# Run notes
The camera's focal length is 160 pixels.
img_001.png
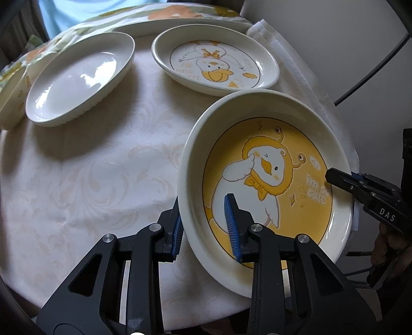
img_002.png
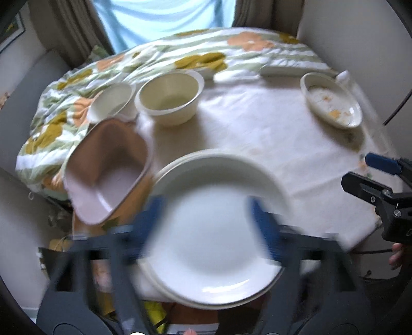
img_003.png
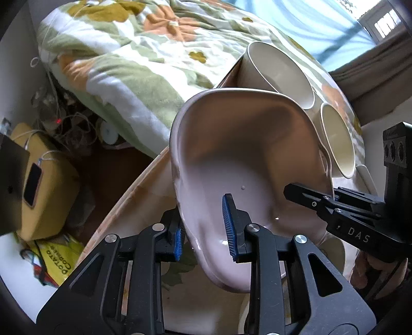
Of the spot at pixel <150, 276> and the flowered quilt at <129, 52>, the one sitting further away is the flowered quilt at <129, 52>.
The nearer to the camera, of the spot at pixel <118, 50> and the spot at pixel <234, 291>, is the spot at pixel <234, 291>.
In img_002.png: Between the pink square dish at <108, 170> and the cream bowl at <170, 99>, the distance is 188 millimetres.
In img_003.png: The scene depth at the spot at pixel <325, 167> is 140 millimetres.
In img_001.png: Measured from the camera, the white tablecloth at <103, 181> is 134 millimetres away.
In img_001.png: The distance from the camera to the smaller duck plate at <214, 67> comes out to 208 millimetres.
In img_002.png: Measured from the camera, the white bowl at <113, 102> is 321 millimetres away.
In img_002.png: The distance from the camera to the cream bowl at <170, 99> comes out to 305 millimetres.
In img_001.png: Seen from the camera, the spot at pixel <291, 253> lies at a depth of 62 millimetres.
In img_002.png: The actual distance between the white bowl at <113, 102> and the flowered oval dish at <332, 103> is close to 565 millimetres.
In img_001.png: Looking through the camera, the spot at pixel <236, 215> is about 90 millimetres away.
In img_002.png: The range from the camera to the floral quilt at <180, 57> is 800 millimetres.
